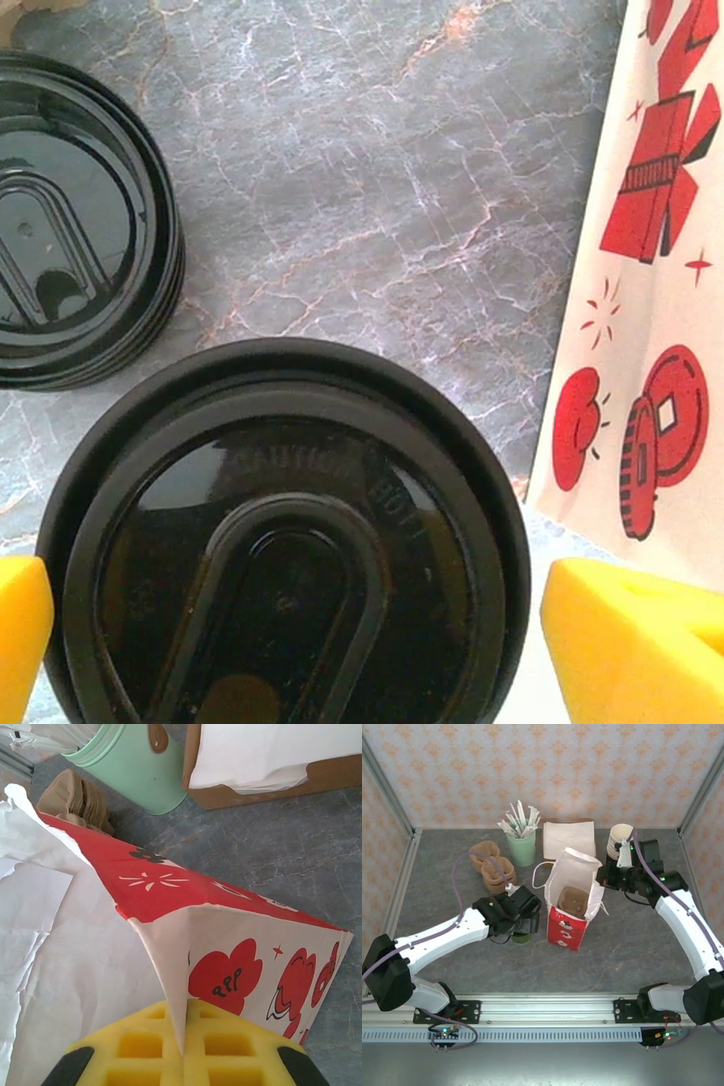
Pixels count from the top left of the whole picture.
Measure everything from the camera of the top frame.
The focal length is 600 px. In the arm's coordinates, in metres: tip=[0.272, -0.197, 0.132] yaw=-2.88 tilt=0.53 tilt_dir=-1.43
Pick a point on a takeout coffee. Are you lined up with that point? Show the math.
Takeout coffee: at (287, 532)
Where the gripper would land: (294, 586)
Error right in the image: about -0.002 m
Error up in the image: about 0.010 m
Image right, in the arm's axes = (cos(yaw), sin(yaw)) = (cos(-2.88), sin(-2.88)) = (-0.966, -0.259)
Image up, in the arm's axes = (-sin(yaw), cos(yaw)) = (0.259, -0.966)
Move = error right * image right + error up * image up = -0.002 * (-0.966, -0.259) + 0.010 * (0.259, -0.966) = (0.005, -0.009) m
Target = tip + move = (0.272, -0.197) + (0.005, -0.009) = (0.277, -0.206) m
Distance to move = sqrt(0.005^2 + (-0.009)^2) = 0.010 m
Lined up (within 0.02 m)? 0.010 < 0.02, so yes
